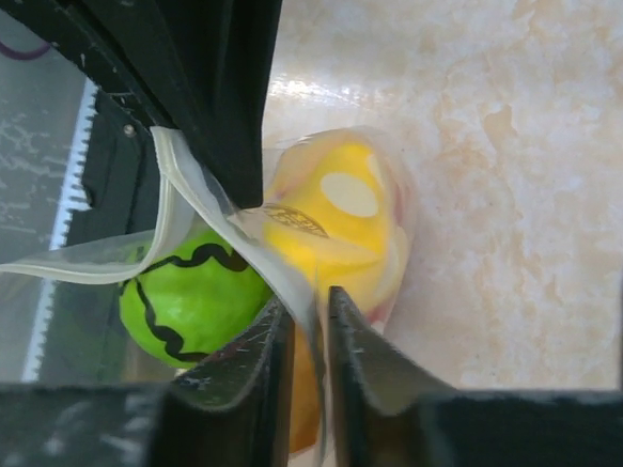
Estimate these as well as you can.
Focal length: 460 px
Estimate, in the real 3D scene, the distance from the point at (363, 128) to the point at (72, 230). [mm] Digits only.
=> 272
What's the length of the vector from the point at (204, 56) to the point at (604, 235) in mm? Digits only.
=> 376
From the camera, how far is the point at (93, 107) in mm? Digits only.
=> 423
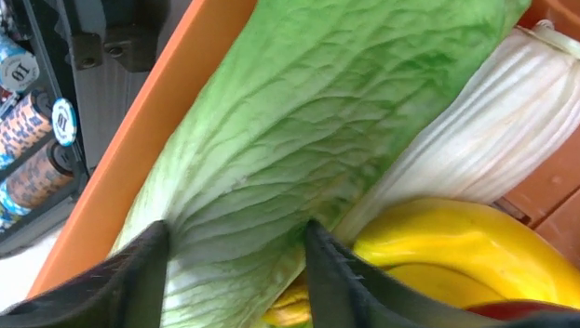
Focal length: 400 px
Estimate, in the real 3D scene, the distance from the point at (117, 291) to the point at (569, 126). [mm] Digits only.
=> 203
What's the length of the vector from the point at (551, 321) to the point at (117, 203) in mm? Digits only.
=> 156
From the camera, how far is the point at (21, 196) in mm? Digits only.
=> 337
